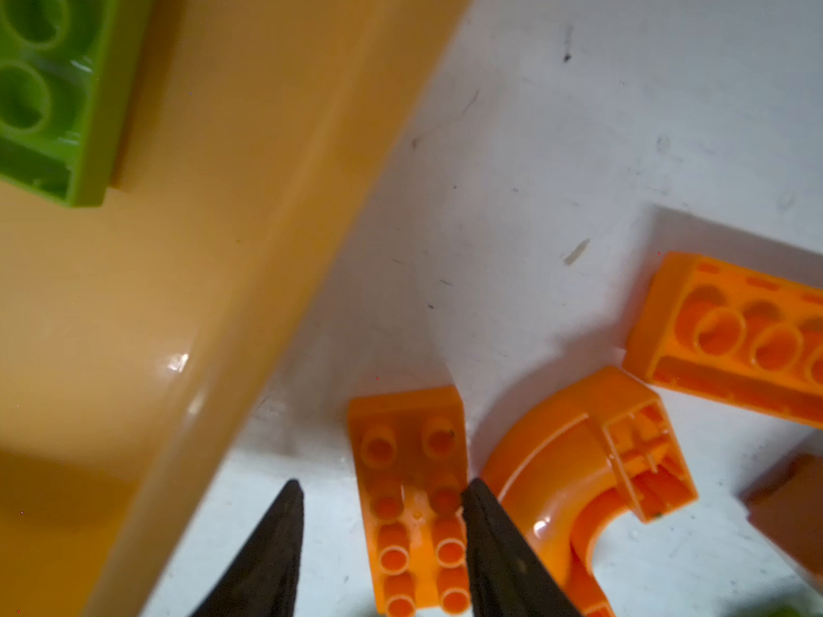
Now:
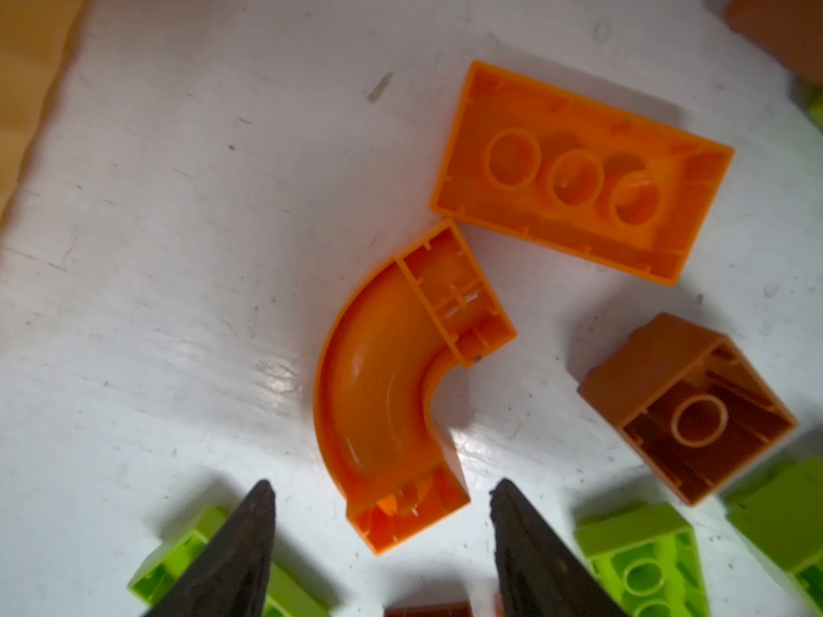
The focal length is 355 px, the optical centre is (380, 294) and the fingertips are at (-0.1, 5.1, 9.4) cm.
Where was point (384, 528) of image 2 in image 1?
out of view
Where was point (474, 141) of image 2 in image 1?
[688, 322]
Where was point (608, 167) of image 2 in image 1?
[807, 338]
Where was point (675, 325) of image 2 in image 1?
out of view
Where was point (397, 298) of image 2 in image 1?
[584, 447]
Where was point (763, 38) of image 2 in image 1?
out of view
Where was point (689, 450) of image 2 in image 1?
out of view
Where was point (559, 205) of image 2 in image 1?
[760, 371]
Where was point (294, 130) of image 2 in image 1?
[492, 290]
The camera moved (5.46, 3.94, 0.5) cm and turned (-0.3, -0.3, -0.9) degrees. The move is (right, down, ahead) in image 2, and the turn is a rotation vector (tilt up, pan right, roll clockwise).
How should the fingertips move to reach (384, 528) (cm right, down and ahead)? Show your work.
Same point in image 1: out of view, so can't triangulate
Depth by eye ≈ 10.1 cm
Right of the camera ≈ 0.1 cm
Down from the camera ≈ 6.2 cm
Offset = (right, down, depth) - fingertips = (0.1, 6.2, 10.1) - (-0.1, 5.1, 9.4) = (0.2, 1.1, 0.7) cm
If I closed now, would that point be between the fingertips? maybe
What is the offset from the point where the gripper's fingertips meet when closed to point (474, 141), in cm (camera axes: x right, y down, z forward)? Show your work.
Same point in image 1: (688, 322)
Lens distortion: small
Without the rotation = (688, 322) rotated by (0.3, 0.3, 0.9) degrees = (691, 325)
Disparity in x = 691 - 474 = 217 px
Pixels from centre = 691 - 380 = 311 px
Depth = (focal length × move right - pixels from centre × move ahead) / disparity = (355 × 5.46 - 311 × 0.5) / 217 = (1938.3 - 155.5) / 217 = 1782.8 / 217 = 8.2 cm
Right of the camera ≈ 2.2 cm
Down from the camera ≈ -3.3 cm
Offset = (right, down, depth) - fingertips = (2.2, -3.3, 8.2) - (-0.1, 5.1, 9.4) = (2.3, -8.4, -1.2) cm
If I closed now, would that point be between the fingertips? no
